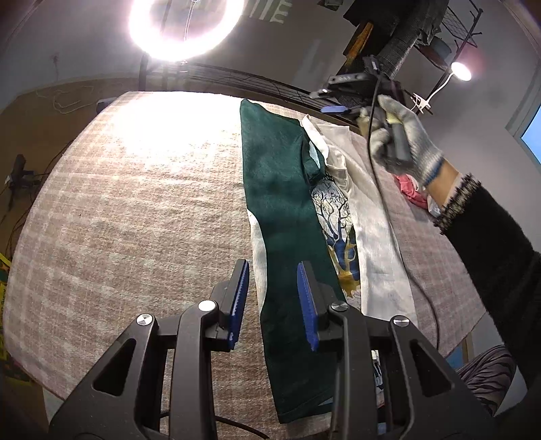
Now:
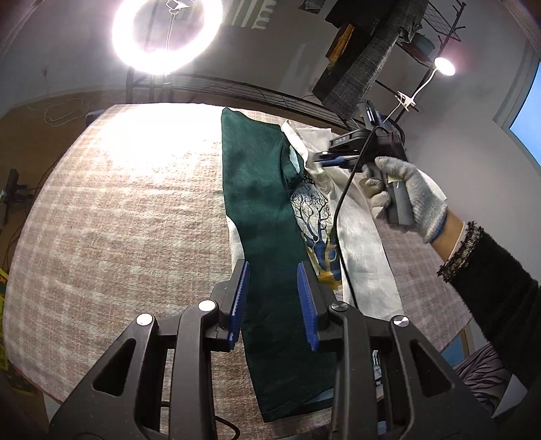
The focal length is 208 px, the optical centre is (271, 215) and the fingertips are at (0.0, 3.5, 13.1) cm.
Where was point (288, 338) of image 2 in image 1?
[301, 339]
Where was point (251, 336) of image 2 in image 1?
[270, 336]
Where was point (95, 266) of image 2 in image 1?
[105, 258]
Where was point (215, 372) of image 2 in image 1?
[232, 372]
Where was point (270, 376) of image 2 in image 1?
[287, 377]
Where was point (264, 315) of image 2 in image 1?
[283, 315]
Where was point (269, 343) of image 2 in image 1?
[286, 344]
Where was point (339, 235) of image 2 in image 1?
[358, 234]
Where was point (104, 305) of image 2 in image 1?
[114, 300]
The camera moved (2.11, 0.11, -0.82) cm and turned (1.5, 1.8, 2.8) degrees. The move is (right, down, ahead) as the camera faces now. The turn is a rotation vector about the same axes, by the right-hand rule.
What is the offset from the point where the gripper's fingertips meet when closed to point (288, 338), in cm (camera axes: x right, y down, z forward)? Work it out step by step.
Match in image 1: (301, 339)
Lens distortion: too large to triangulate
Depth by eye ≈ 20.7 cm
Right of the camera ≈ 2.0 cm
Down from the camera ≈ 14.1 cm
Offset = (right, down, depth) − fingertips = (2.0, 14.1, 20.7) − (0.0, 3.5, 13.1) = (2.0, 10.6, 7.6) cm
Between the fingers? no
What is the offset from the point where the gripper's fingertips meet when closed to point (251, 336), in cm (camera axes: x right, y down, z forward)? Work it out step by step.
Match in image 1: (270, 336)
Lens distortion: too large to triangulate
Depth by eye ≈ 19.8 cm
Right of the camera ≈ -2.2 cm
Down from the camera ≈ 13.2 cm
Offset = (right, down, depth) − fingertips = (-2.2, 13.2, 19.8) − (0.0, 3.5, 13.1) = (-2.2, 9.7, 6.7) cm
Between the fingers? no
